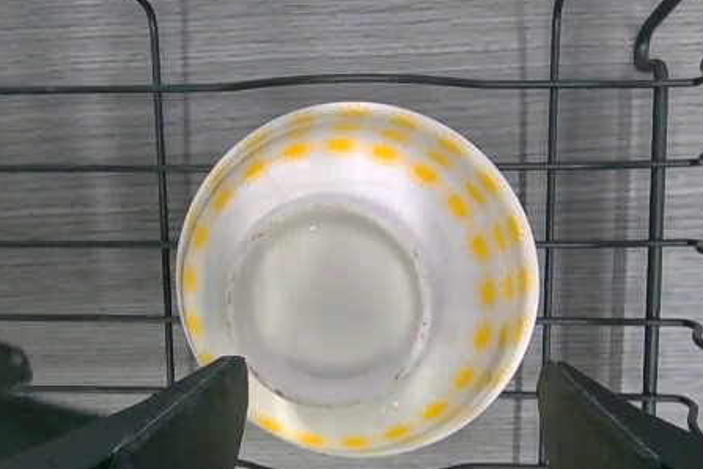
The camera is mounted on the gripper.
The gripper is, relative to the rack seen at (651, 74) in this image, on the left.
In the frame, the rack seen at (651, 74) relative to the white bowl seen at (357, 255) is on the right.
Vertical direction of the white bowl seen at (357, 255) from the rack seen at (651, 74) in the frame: down
